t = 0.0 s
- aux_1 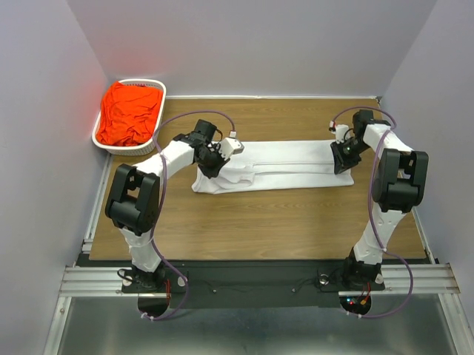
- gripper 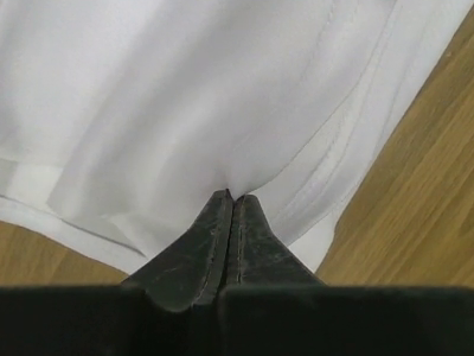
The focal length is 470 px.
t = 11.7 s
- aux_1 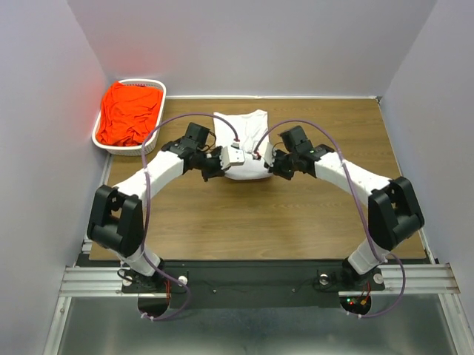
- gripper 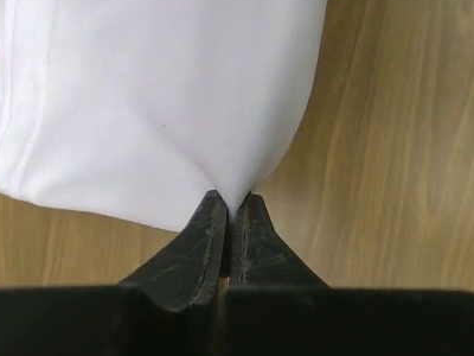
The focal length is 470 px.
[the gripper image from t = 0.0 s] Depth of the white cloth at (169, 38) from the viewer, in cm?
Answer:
It's 16.6 centimetres away.
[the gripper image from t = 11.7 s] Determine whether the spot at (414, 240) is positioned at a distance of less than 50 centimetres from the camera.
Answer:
yes
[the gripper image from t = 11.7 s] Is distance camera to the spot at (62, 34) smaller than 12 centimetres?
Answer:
no
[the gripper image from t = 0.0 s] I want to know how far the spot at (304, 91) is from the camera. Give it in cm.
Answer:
16.8 centimetres, roughly.
